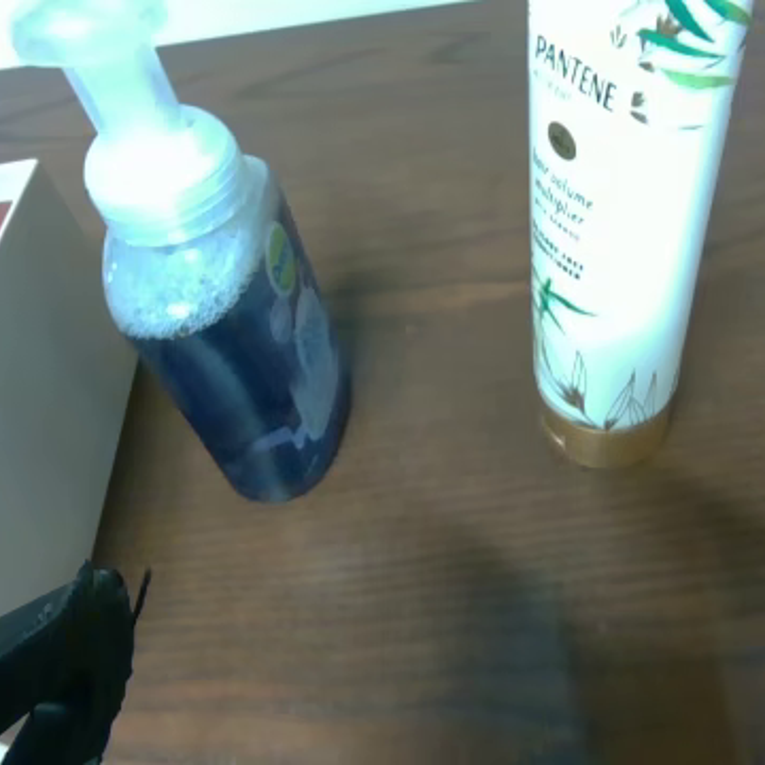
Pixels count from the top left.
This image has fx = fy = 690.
If this photo were flipped upside down, would the white Pantene tube at (632, 62) appear above the foam pump bottle at (211, 287)?
Answer: No.
If the foam pump bottle at (211, 287) tows the white Pantene tube at (632, 62) behind it, which way is the pair heading in the image, left or right?
Answer: Left.
If a robot asked for the item further left, in the camera's view, chose wrongly, which did it take, the foam pump bottle at (211, 287) or the white Pantene tube at (632, 62)?
Answer: The white Pantene tube.
Which of the foam pump bottle at (211, 287) or the white Pantene tube at (632, 62) leaves more empty space between itself and the top of the image?
Answer: The foam pump bottle.
